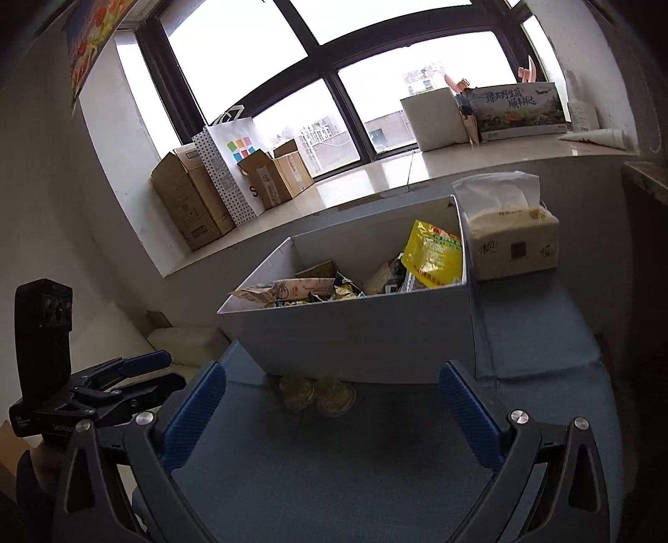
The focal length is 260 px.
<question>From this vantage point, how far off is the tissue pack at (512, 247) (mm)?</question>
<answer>About 269 millimetres.</answer>
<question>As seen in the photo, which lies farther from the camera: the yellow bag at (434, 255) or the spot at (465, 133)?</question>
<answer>The spot at (465, 133).</answer>
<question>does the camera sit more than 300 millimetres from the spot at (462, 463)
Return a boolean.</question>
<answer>False</answer>
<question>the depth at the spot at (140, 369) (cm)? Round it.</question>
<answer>About 20 centimetres.</answer>
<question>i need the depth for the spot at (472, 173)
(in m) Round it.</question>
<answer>About 0.35 metres.</answer>
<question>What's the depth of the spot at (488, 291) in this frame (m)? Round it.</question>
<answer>About 0.30 metres.</answer>
